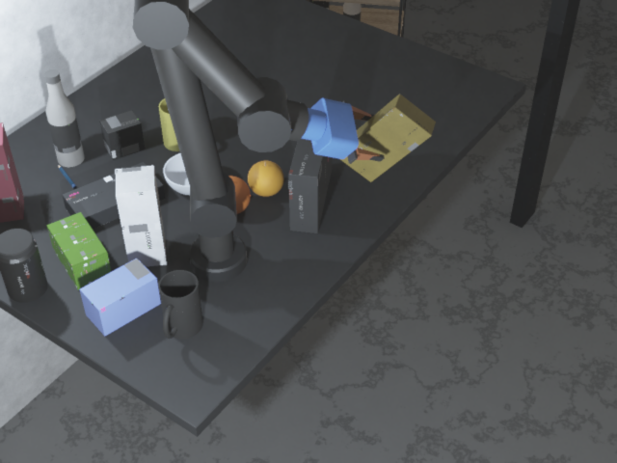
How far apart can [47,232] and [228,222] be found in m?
0.443

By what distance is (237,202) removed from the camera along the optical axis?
2011 millimetres

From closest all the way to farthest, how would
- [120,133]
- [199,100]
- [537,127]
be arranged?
[199,100], [120,133], [537,127]

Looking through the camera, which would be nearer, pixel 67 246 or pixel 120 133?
pixel 67 246

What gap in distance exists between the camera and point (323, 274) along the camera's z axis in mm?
1934

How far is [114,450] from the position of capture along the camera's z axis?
8.813ft

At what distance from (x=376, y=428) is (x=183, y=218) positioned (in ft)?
3.296

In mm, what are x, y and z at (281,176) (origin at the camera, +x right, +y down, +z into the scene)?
(-58, -118, 2068)

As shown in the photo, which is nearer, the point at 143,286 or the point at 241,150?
the point at 143,286

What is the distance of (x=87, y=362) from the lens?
1.802m

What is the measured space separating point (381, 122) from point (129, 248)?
1.839 ft

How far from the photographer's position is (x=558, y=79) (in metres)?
2.933

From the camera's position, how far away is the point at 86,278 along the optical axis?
6.229ft

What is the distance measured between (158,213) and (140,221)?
0.040 m

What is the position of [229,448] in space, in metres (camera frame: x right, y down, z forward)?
(-0.217, 0.598, 2.691)

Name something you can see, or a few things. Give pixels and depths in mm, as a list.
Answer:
- box (79, 250): 1887 mm

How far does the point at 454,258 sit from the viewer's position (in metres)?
3.212

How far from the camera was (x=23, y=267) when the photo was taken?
181.5cm
